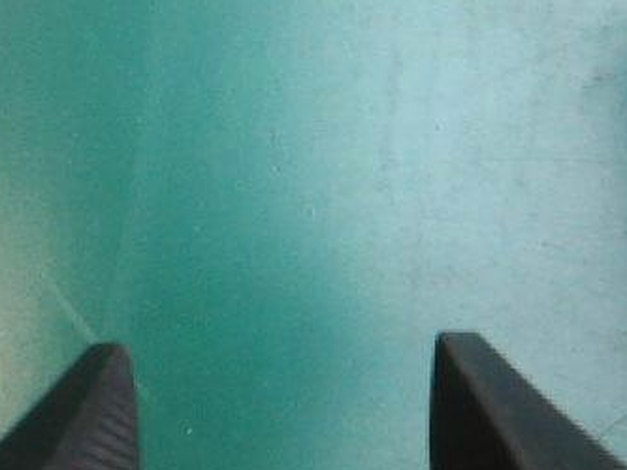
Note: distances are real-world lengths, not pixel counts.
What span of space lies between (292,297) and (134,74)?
76mm

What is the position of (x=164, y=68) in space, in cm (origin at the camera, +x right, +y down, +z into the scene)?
(-4.1, -4.6, 25.5)

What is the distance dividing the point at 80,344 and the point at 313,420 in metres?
0.066

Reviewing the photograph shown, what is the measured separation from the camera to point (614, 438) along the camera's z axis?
0.259 metres

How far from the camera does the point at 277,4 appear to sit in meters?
0.256

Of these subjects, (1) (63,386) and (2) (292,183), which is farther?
(2) (292,183)

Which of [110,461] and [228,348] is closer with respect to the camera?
[110,461]

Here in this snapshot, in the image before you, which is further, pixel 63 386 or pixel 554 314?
pixel 554 314

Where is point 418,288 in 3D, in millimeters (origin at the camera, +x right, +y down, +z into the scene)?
(29, 14, 257)

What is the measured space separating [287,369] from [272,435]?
0.018 metres

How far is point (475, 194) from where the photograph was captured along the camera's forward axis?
25.8 cm

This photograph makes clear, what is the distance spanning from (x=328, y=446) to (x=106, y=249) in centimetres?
8.0

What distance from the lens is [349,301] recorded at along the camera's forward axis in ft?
0.841

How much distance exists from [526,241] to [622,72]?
0.054 m

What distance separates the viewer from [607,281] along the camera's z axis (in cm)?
25.9

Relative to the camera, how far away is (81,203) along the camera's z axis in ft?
0.833

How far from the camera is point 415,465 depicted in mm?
257

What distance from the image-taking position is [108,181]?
25.4cm

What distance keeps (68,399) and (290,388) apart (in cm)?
15.8

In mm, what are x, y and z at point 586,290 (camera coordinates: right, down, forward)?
(74, 15, 259)

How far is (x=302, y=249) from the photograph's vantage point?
256mm
